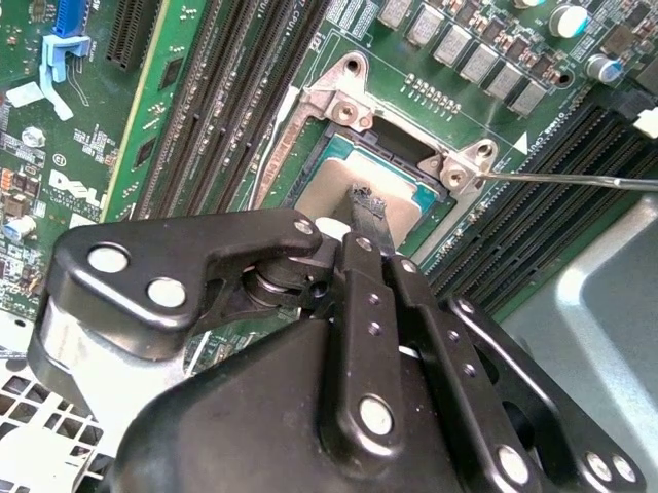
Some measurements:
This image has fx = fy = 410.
what is distance of pixel (73, 248) to the camera
[A] 0.043 m
[B] 0.066 m
B

what is distance of pixel (236, 46) to the camera
[A] 0.062 m
[B] 0.029 m
[C] 0.131 m
C

the camera and pixel (61, 326) less than 0.034 m apart?
[A] Yes
[B] No
B

0.3 m: is pixel (571, 144) farther than that from the camera?
[A] Yes
[B] No
B

